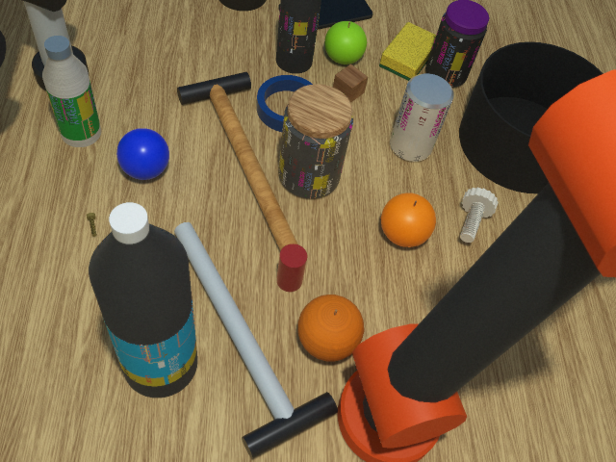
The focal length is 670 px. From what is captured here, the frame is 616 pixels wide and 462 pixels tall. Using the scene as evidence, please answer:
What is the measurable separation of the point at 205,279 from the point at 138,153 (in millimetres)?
194

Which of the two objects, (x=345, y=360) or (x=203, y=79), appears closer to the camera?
(x=345, y=360)

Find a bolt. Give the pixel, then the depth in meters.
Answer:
[476,211], 0.928 meters

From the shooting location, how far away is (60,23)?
93.0 cm

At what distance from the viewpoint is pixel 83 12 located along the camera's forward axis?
1.108m

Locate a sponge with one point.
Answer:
[408,51]

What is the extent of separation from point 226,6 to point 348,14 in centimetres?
21.0

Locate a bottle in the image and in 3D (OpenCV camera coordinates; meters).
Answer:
[70,94], at (-0.308, -0.177, 0.873)

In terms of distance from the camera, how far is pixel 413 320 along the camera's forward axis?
2.838 ft

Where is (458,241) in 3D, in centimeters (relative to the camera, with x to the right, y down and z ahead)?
(21.0, 1.4, 93.9)

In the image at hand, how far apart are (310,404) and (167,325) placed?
0.220 meters

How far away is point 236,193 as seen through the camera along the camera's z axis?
944 mm

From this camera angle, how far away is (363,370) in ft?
2.284

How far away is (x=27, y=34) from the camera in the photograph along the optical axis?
1069 mm

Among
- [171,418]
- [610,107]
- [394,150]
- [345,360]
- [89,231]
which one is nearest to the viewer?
[610,107]

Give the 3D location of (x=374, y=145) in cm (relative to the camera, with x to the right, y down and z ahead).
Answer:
(10.1, -12.9, 101.7)

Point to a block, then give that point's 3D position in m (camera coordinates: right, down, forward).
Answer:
(350,82), at (0.066, -0.228, 1.033)

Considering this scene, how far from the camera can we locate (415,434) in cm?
67.7

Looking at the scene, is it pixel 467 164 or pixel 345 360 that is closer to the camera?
pixel 345 360

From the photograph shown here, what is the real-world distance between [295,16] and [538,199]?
24.56 inches

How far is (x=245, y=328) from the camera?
0.810 metres
